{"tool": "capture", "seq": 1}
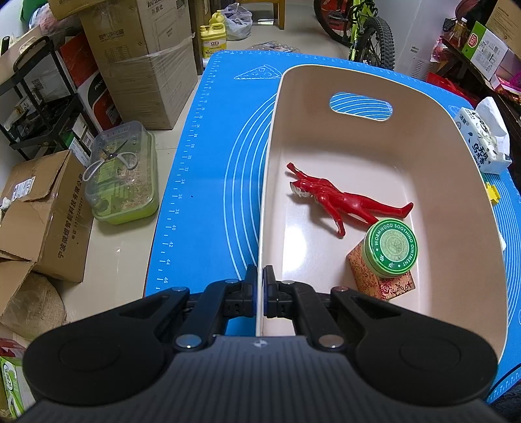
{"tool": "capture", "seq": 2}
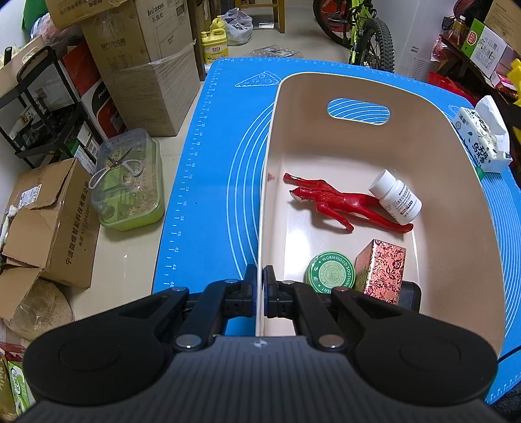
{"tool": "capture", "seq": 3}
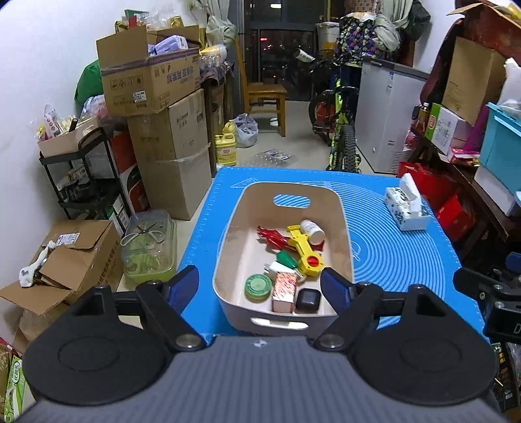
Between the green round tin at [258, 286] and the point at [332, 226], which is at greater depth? point at [332, 226]
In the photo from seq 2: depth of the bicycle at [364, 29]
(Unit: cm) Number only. 74.4
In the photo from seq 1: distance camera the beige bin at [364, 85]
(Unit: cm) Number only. 22.8
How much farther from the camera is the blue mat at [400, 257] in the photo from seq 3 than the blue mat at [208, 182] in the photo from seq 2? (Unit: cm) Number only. 19.7
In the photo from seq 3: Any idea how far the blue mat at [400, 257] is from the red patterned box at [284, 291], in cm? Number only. 31.4
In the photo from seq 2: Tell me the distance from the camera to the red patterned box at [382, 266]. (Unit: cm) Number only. 19.3
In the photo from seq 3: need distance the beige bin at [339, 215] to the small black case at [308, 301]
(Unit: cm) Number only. 18.2
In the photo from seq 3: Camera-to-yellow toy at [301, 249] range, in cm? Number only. 48.2
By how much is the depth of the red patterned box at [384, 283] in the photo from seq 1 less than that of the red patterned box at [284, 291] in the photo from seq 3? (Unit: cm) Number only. 20.7
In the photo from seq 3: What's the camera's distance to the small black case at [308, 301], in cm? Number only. 40.4
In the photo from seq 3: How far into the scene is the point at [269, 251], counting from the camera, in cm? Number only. 52.4
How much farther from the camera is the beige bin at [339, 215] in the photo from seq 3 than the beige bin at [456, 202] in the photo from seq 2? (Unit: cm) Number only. 27.0
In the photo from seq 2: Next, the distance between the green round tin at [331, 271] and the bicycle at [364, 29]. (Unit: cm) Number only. 105.0
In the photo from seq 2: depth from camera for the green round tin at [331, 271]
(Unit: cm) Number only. 22.6
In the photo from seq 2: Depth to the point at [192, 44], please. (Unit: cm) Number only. 88.9
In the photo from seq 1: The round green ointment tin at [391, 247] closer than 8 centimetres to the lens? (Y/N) N
